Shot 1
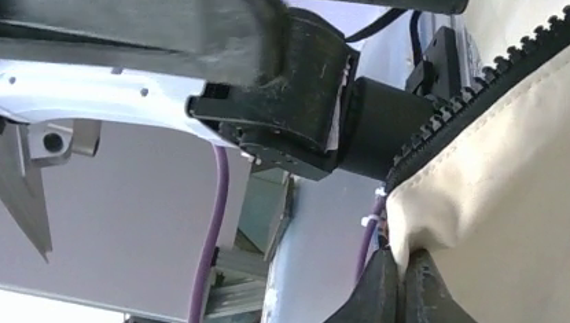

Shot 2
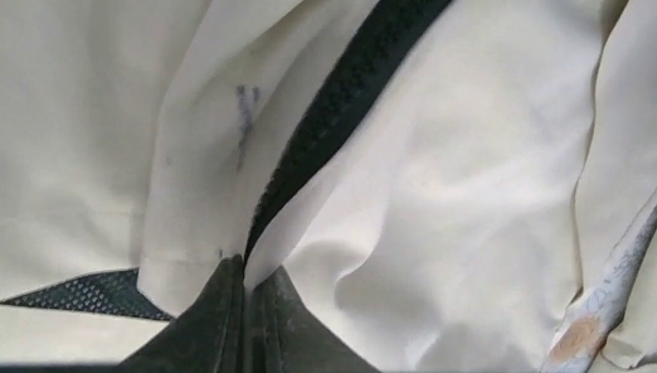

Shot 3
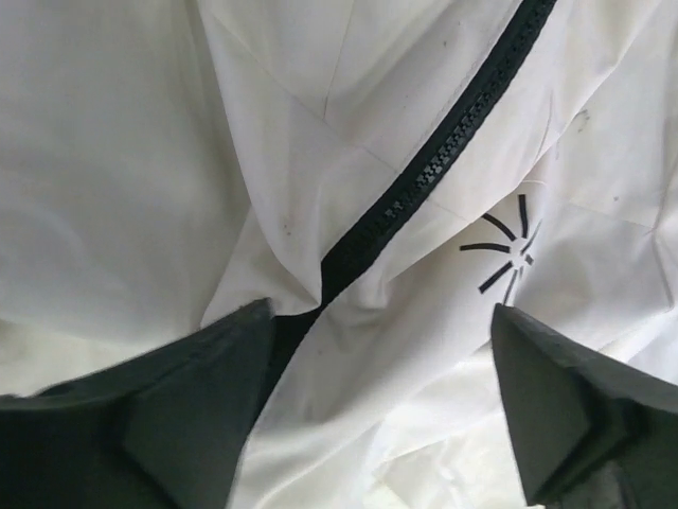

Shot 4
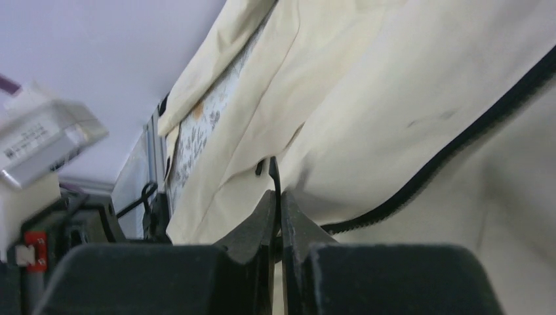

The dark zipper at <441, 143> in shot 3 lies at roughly 0.128 metres from the camera.
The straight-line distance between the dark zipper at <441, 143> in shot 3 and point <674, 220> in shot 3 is 0.158 metres.
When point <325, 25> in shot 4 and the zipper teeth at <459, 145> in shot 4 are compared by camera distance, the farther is point <325, 25> in shot 4.
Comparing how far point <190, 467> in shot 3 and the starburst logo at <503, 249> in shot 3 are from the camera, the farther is the starburst logo at <503, 249> in shot 3.
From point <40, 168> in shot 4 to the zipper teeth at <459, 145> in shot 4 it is 0.207 metres.
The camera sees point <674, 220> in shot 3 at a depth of 0.207 metres.
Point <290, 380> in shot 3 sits 0.154 metres from the camera.
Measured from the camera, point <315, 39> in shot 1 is 0.345 metres away.
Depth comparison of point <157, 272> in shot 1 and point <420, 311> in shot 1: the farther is point <157, 272> in shot 1.
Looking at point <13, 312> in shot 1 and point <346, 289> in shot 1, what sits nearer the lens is point <346, 289> in shot 1.
